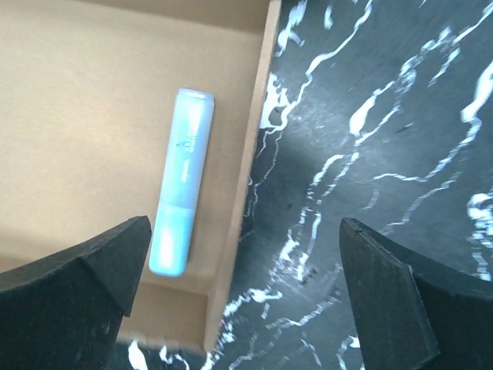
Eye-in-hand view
The highlighter located at (193, 106) is roughly 2.3 cm across.
Measured along its longest side, the highlighter located at (193, 106) is about 11.7 cm.
The estimated depth of the box from the camera is 21.8 cm.
